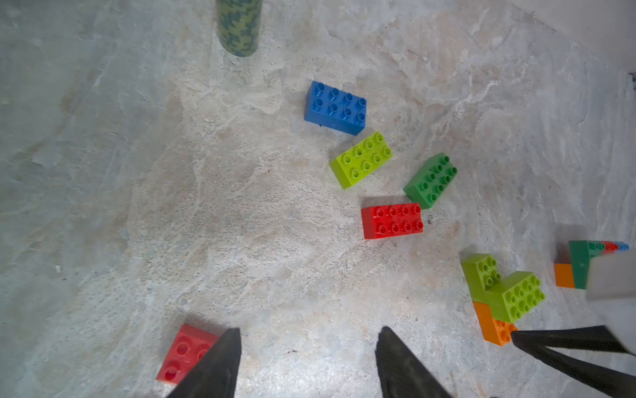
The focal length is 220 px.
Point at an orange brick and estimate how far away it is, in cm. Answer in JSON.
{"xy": [495, 329], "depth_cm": 25.4}
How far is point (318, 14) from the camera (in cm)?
25.8
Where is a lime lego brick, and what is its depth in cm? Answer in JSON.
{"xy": [482, 274], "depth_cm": 25.9}
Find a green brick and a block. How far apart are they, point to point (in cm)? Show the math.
Green brick: at (425, 188), depth ≈ 24.8 cm
Block: at (334, 108), depth ≈ 22.6 cm
Offset across the image ≈ 12.8 cm
Depth offset = 24.8 - 22.6 = 2.2 cm
Straight-line distance = √(offset across the image² + depth offset²) = √(12.8² + 2.2²) = 13.0 cm
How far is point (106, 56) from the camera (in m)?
0.185
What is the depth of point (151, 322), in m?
0.170
